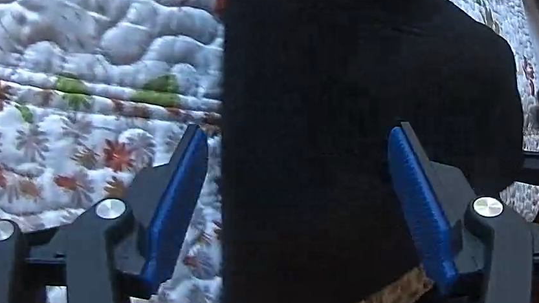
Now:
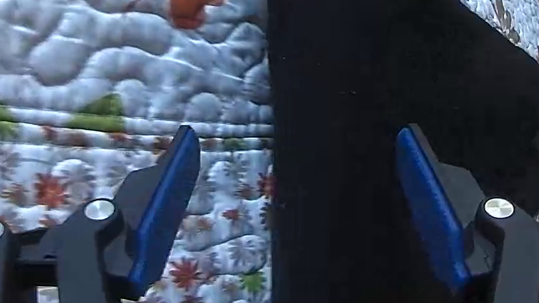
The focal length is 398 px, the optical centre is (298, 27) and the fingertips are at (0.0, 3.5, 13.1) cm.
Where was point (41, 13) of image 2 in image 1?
[113, 2]
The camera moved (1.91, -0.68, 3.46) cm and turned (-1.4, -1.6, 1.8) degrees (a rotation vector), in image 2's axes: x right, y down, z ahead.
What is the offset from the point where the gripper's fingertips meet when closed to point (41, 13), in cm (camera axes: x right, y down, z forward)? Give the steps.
Same point in image 1: (113, 2)
Lens distortion: too large to triangulate
Depth by eye: about 12.4 cm
Right of the camera: about -9.4 cm
Down from the camera: about -0.5 cm
Offset = (right, down, depth) - fingertips = (-9.4, -0.5, 12.4) - (0.0, 3.5, 13.1) = (-9.4, -4.0, -0.7) cm
If I closed now, would that point be between the fingertips? no
